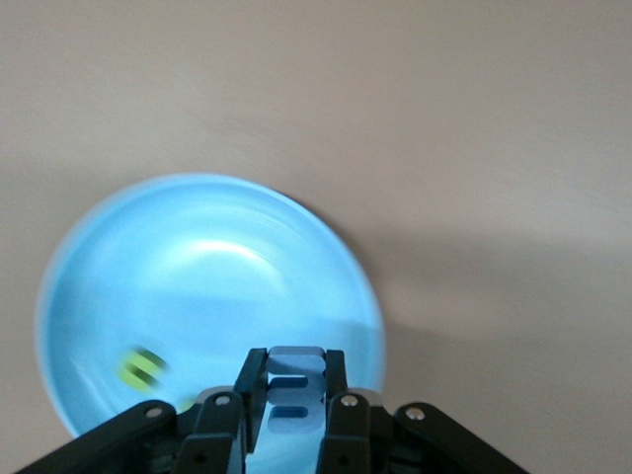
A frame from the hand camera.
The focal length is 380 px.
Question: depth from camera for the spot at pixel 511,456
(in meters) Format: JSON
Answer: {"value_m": 0.247}

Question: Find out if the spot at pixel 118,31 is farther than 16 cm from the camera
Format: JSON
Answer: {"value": true}

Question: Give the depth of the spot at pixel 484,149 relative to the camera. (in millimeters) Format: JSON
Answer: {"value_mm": 229}

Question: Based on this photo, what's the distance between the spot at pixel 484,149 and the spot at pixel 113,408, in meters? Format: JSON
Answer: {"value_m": 0.283}

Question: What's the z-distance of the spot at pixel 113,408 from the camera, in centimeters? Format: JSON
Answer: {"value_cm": 24.3}

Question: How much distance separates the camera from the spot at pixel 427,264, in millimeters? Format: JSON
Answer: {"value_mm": 237}

